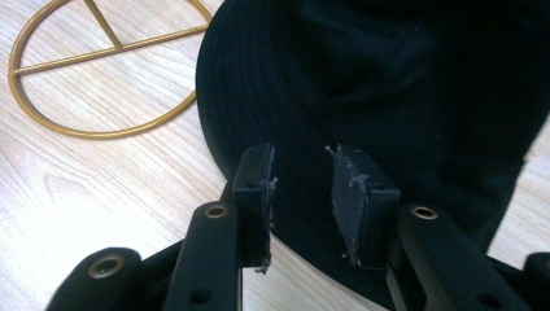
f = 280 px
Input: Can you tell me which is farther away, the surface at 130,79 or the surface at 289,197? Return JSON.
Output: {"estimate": "surface at 130,79"}
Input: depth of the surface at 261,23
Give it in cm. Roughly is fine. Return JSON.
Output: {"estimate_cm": 22}
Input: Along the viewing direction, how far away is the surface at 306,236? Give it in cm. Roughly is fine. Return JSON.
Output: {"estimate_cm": 18}
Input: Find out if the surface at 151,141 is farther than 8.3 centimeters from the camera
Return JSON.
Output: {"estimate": true}
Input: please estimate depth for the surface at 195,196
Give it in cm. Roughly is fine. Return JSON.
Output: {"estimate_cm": 19}
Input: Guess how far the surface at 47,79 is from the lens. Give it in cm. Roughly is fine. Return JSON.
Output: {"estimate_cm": 22}
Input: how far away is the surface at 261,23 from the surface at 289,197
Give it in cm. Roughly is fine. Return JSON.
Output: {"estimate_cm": 13}
